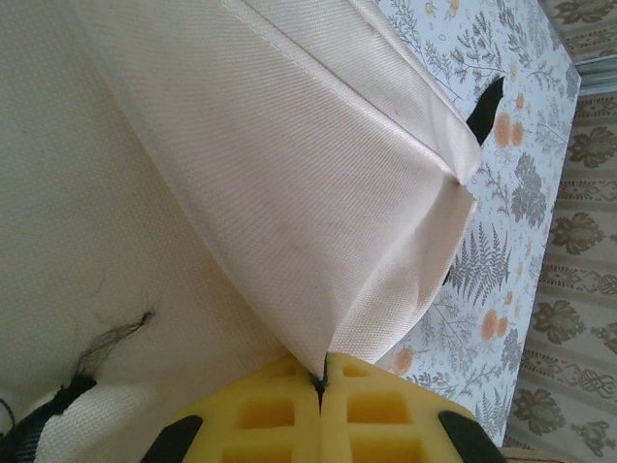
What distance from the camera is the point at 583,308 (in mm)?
553

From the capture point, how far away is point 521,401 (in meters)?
0.58

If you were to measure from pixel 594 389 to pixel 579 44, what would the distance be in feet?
1.64

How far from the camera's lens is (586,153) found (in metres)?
0.60

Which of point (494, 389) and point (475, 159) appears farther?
point (494, 389)

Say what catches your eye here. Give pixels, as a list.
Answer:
- cream fabric (291, 193)

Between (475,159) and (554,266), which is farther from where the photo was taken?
(554,266)

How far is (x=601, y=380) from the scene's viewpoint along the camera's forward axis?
0.52m

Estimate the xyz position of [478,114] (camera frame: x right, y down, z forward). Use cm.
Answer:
(17.9, -12.3, 39.3)

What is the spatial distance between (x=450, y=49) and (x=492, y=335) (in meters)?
0.35

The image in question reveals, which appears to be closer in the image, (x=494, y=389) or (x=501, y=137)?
(x=501, y=137)

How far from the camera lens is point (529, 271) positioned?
1.748 ft

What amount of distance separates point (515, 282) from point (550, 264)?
143mm

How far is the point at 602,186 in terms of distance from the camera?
1.869 ft

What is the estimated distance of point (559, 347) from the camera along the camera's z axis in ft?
1.85

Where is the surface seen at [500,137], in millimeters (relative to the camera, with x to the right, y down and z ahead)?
(221, -109, 431)

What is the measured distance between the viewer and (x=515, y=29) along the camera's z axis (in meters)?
0.42

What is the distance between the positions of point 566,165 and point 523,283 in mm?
239
